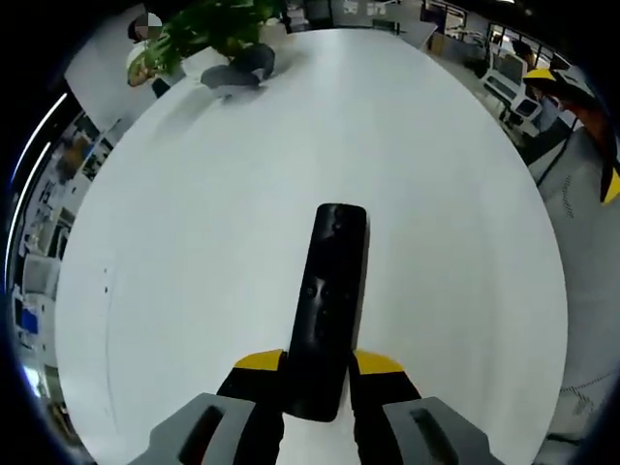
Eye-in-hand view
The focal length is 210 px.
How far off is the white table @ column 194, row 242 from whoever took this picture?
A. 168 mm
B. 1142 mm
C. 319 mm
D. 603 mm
A. 168 mm

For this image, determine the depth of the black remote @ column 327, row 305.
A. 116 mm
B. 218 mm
A. 116 mm

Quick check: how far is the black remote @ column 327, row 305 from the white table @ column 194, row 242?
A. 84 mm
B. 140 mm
B. 140 mm

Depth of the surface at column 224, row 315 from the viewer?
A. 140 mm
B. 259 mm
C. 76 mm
A. 140 mm

